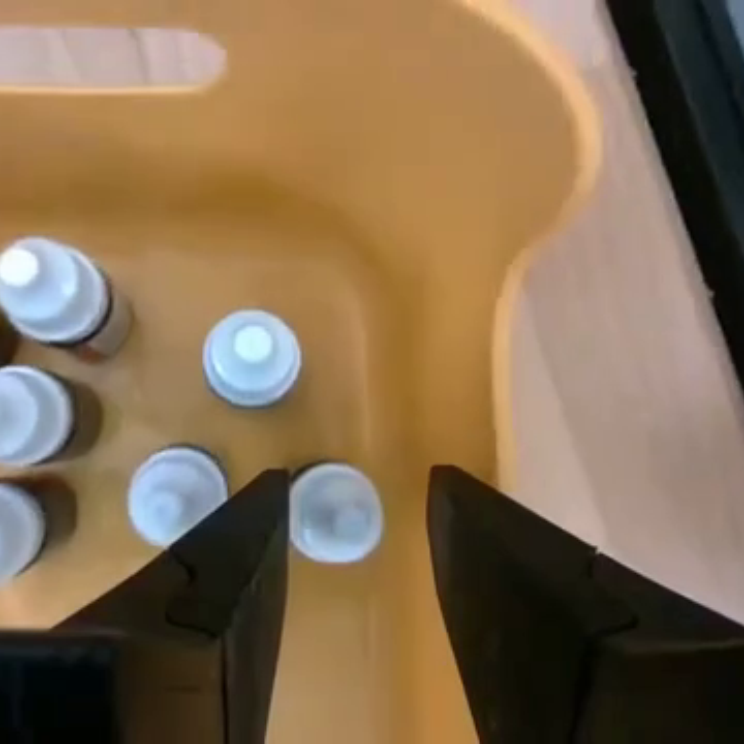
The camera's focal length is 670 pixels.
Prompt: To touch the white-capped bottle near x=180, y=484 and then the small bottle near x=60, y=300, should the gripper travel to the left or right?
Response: left

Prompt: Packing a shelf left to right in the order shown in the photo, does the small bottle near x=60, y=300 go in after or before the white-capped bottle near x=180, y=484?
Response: before

